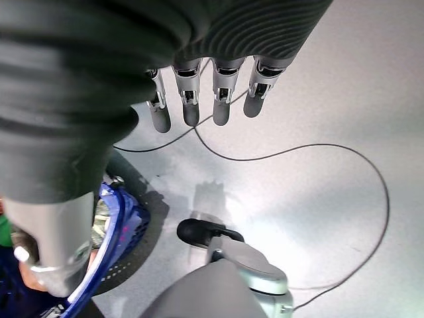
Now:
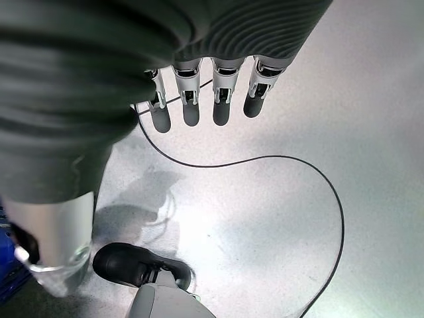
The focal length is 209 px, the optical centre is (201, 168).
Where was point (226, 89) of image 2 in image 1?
on the gripper
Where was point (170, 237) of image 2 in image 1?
[226, 215]
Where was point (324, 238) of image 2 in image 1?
[367, 214]
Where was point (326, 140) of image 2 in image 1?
[366, 123]
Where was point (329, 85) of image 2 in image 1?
[367, 70]
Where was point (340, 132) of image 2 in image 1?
[382, 114]
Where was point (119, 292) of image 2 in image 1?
[193, 254]
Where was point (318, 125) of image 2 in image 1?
[357, 110]
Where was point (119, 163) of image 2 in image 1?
[184, 162]
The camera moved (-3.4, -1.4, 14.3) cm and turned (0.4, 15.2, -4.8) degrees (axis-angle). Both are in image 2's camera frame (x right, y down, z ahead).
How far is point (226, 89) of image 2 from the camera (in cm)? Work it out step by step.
In image 1: it moves with the camera, so can't triangulate
Depth by eye ~ 15.5 cm
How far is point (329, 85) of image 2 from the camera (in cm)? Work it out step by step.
In image 1: (367, 70)
Lens distortion: small
With the camera's turn undone = (367, 70) rotated by (-0.4, -15.2, 4.8) degrees = (297, 96)
Parallax in x = 297 - 329 = -32 px
Pixels from centre = 297 - 201 = 96 px
Depth = (focal length * move right - pixels from centre * move ahead) / parallax = (209 * (-3.4) - 96 * 14.3) / (-32) = (-710.6 - 1372.8) / (-32) = -2083.4 / (-32) = 65.1 cm
